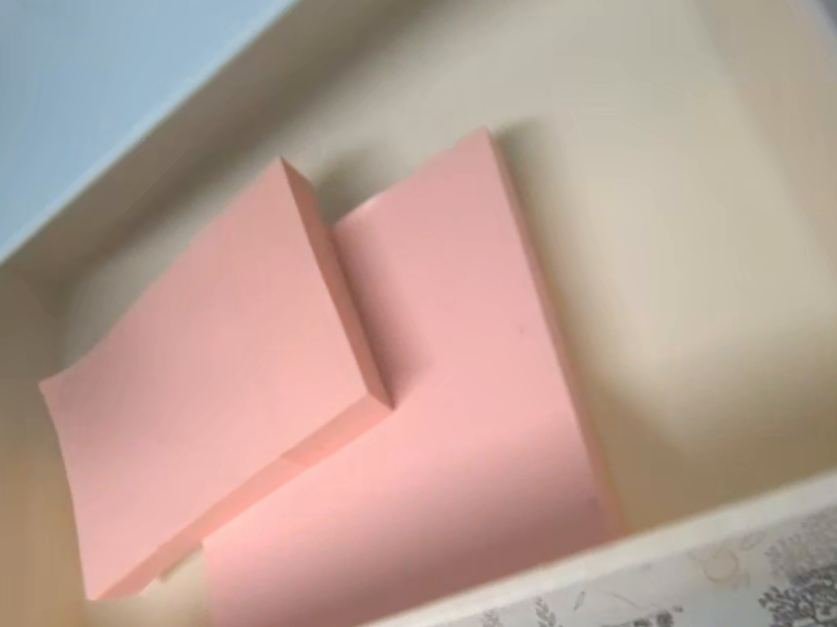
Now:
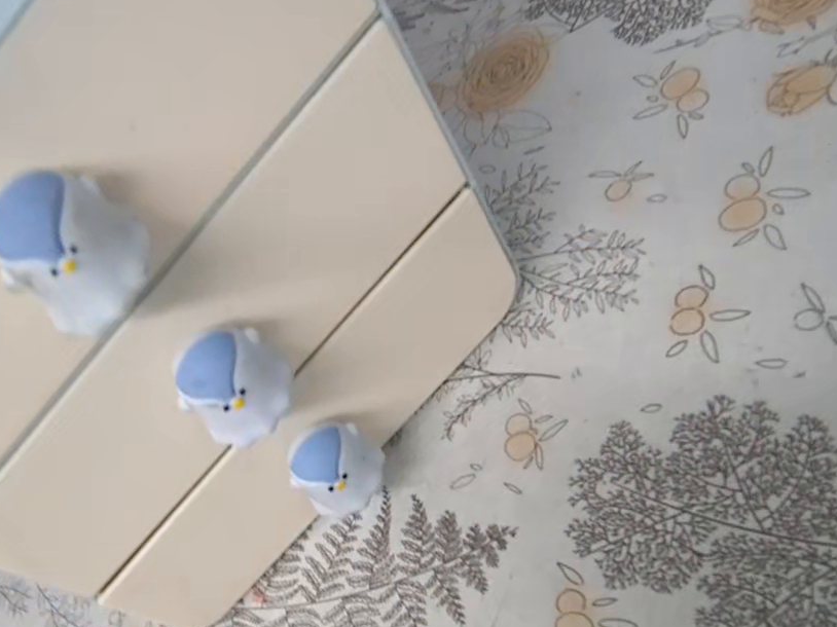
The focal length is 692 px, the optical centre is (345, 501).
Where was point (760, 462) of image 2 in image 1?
out of view
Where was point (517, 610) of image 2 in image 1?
out of view
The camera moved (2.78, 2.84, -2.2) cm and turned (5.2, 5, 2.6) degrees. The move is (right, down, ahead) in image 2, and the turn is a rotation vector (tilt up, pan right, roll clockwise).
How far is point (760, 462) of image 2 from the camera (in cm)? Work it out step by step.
In image 1: out of view, so can't triangulate
Depth by eye ≈ 19.1 cm
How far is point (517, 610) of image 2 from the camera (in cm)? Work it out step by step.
In image 1: out of view, so can't triangulate
Depth by eye ≈ 21.3 cm
